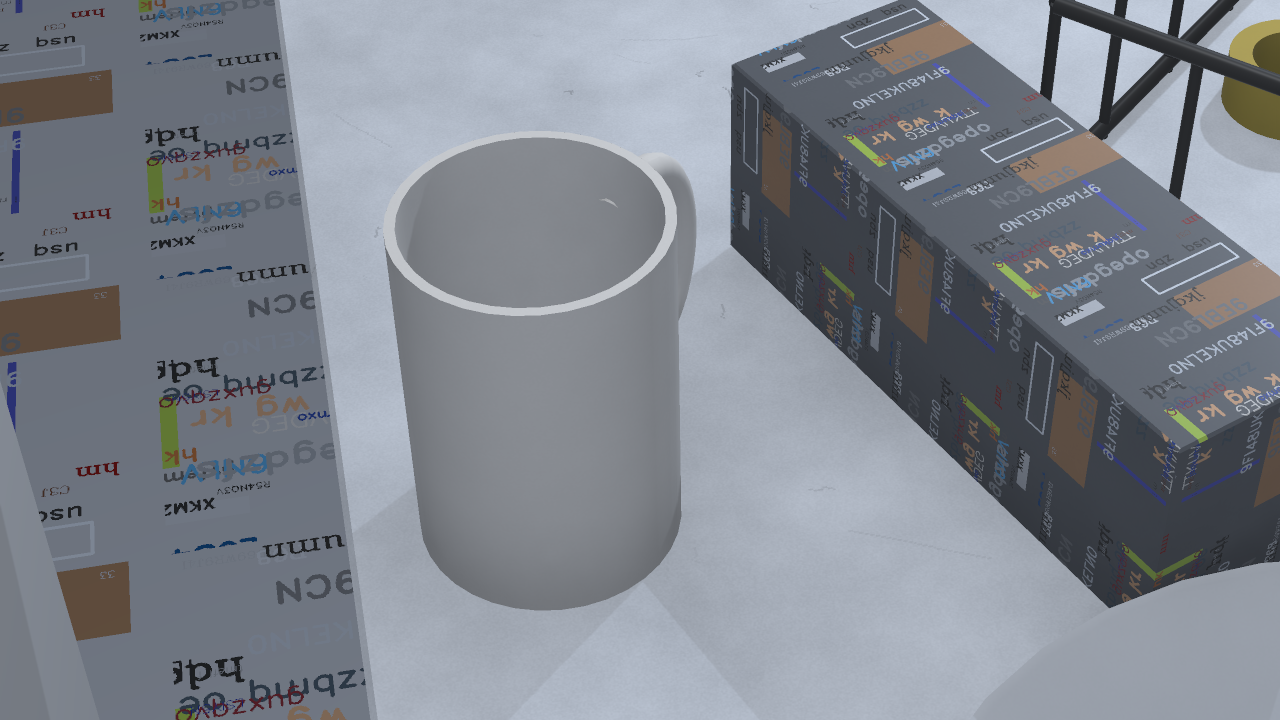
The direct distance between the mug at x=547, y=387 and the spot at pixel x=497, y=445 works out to 2.6 cm.
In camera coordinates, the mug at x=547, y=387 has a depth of 57.0 cm.
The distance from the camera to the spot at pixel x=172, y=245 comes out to 193.3 cm.
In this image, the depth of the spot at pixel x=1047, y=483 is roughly 62.6 cm.
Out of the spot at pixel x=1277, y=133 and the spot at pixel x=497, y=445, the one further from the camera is the spot at pixel x=1277, y=133.
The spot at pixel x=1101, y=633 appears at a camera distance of 58.6 cm.
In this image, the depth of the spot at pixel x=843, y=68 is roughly 69.0 cm.
